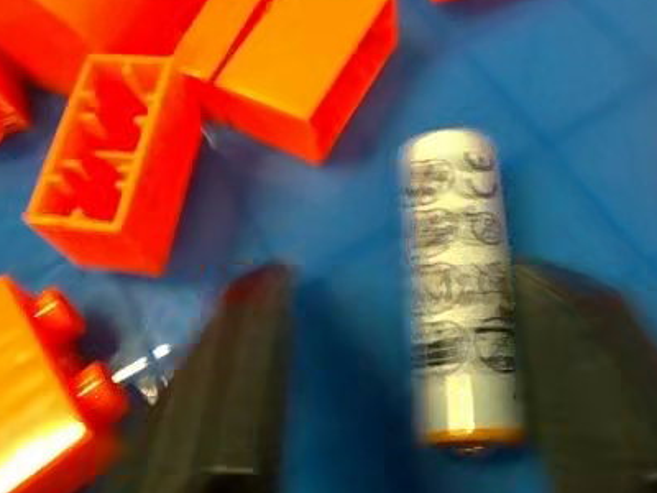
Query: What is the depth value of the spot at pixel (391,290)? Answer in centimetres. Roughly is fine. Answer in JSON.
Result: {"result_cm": 11}
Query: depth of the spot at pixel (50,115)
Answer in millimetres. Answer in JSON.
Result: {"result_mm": 127}
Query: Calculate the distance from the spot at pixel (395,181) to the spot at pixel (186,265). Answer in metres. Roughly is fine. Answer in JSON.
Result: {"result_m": 0.04}
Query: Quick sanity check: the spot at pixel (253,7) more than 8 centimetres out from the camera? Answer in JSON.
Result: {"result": true}
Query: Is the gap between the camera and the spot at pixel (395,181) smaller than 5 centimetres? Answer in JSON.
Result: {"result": false}
